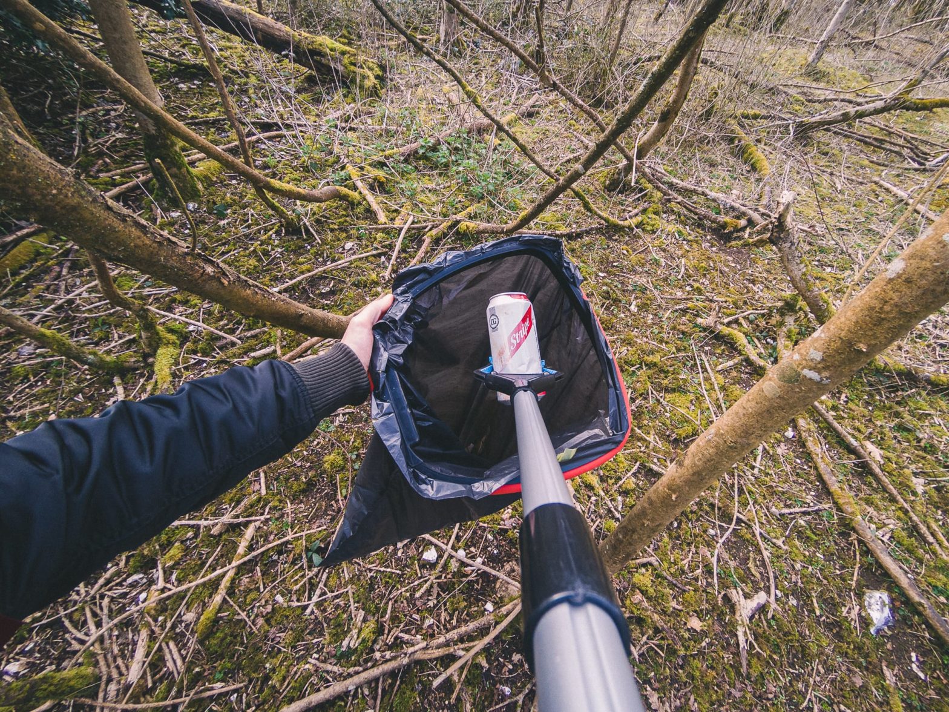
The grey knit cuff at (333,379) lies at roughly 47.9cm from the camera.
Checking the red and white can at (512,335) against point (572,606), the one with less depth is point (572,606).
Taking depth into account, the grey knit cuff at (333,379) and the red and white can at (512,335) are 23.8cm apart.
Point (859,460) lies at roughly 69.2cm from the camera.
Of point (858,410) and point (238,448), the more remote from the camera is point (858,410).
